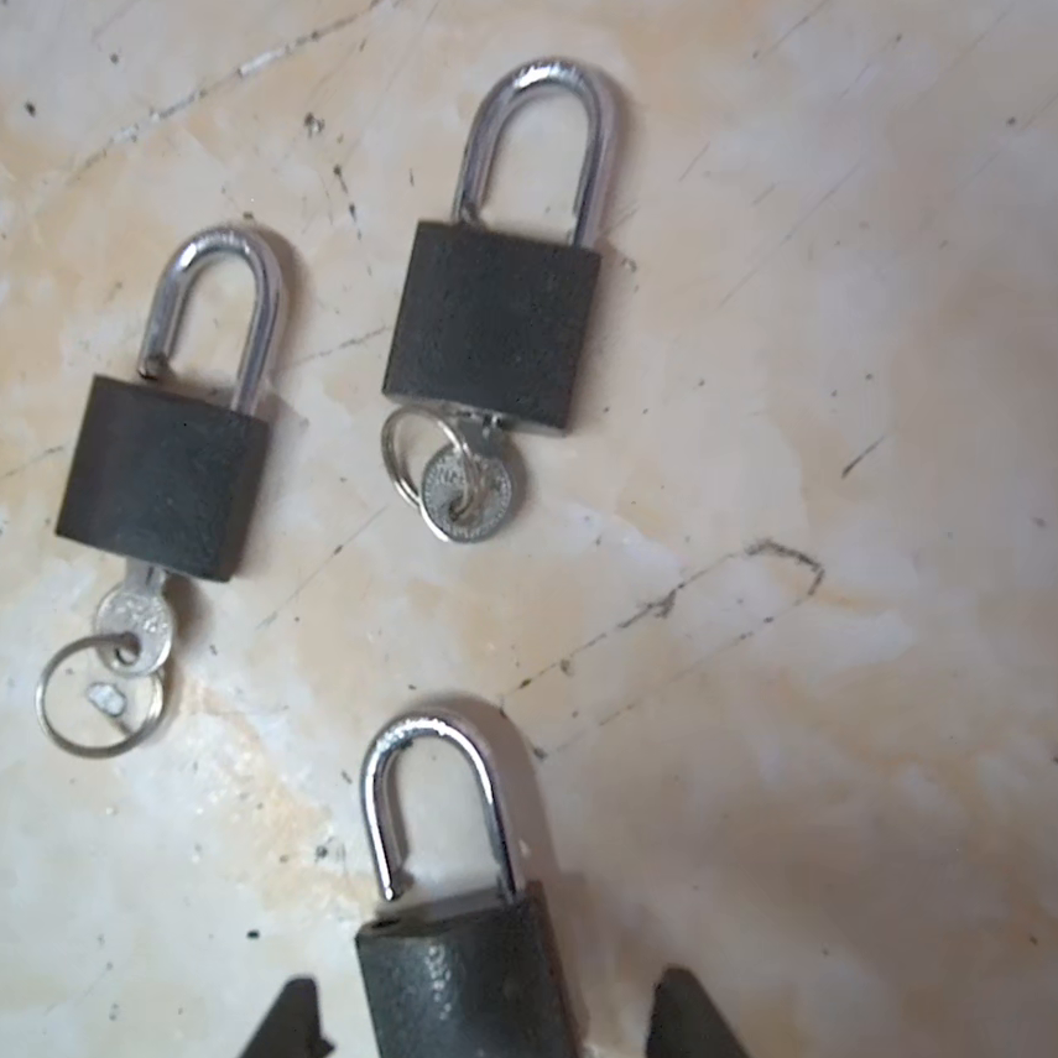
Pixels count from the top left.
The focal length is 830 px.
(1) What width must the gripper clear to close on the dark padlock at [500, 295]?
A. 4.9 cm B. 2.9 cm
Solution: B. 2.9 cm
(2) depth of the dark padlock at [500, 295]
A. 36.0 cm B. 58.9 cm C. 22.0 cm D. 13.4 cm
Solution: D. 13.4 cm
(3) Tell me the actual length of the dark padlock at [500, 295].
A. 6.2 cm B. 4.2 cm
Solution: A. 6.2 cm
